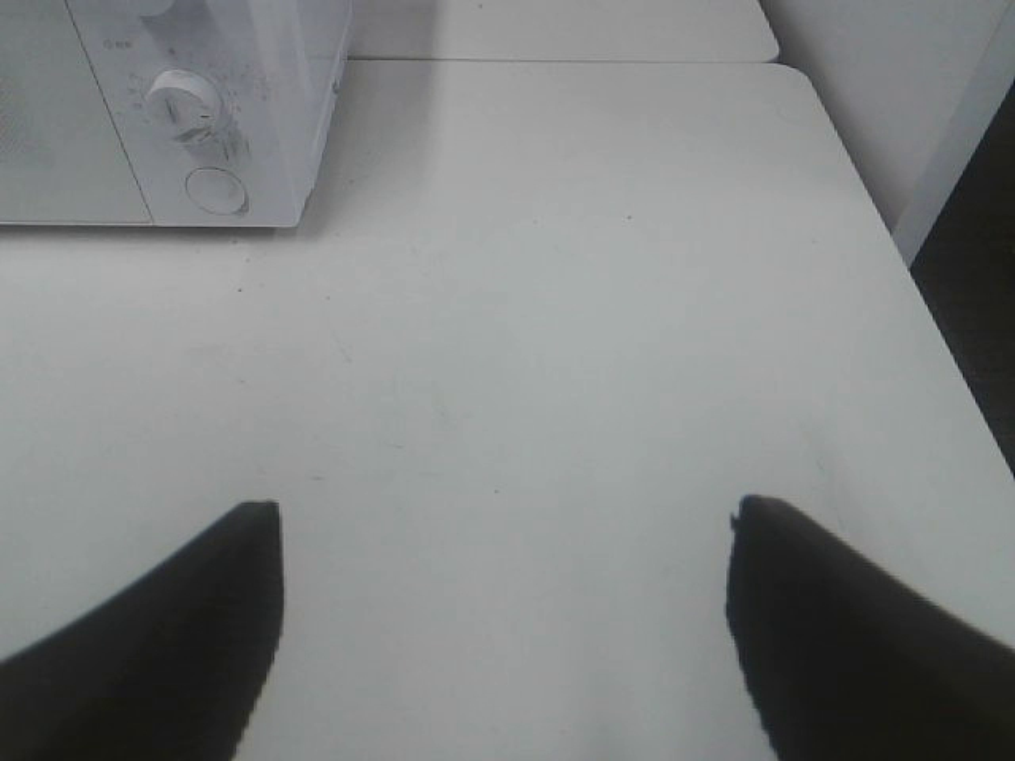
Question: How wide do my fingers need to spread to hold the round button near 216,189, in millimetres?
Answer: 36mm

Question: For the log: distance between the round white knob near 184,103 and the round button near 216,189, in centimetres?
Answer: 7.0cm

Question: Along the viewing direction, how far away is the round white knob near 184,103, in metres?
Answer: 0.429m

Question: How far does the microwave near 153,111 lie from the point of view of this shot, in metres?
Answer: 0.433m

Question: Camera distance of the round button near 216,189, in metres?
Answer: 0.491m

